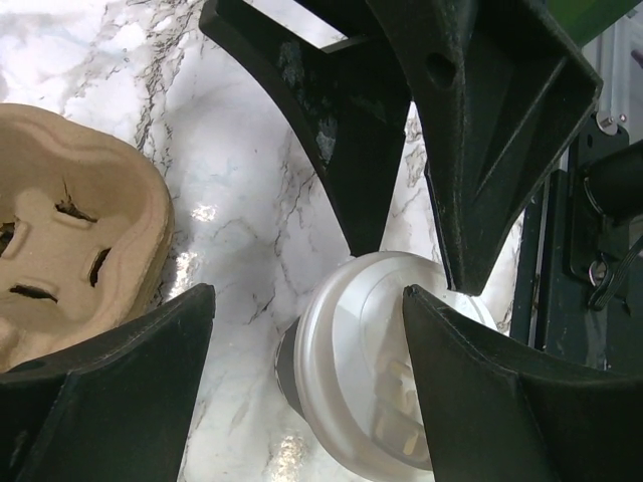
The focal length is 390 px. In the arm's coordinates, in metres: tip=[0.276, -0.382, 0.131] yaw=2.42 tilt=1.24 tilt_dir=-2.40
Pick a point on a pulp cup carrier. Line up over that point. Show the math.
Pulp cup carrier: pixel (60, 251)
Where the gripper would land: (306, 295)
Error right in the image ≈ -0.109 m
Error up in the image ≈ 0.032 m
Image right, in the arm's axes = (cos(yaw), sin(yaw)) = (cos(2.42), sin(2.42)) = (-0.751, 0.661)
Image up, in the arm's axes = (-sin(yaw), cos(yaw)) = (-0.661, -0.751)
Move = error right × image right + error up × image up = -0.109 × (-0.751, 0.661) + 0.032 × (-0.661, -0.751) = (0.061, -0.096) m
New position = tip + move = (0.276, -0.382) + (0.061, -0.096) = (0.337, -0.478) m
Distance to move = √(0.061² + (-0.096)²) = 0.114 m
Lined up to begin with (within 0.02 m)? 0.114 ≥ 0.02, so no
